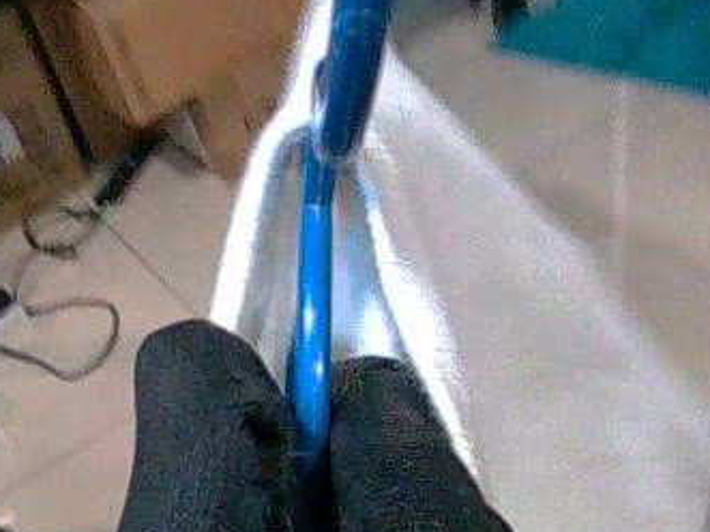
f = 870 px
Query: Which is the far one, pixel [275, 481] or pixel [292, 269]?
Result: Pixel [292, 269]
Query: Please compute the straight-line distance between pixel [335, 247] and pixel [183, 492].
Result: 0.045 metres
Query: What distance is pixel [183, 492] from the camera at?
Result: 0.065 metres
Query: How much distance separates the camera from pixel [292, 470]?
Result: 0.070 metres
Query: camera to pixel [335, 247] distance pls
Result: 0.104 metres
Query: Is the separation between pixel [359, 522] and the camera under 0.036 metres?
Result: No
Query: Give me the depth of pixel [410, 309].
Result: 0.103 metres
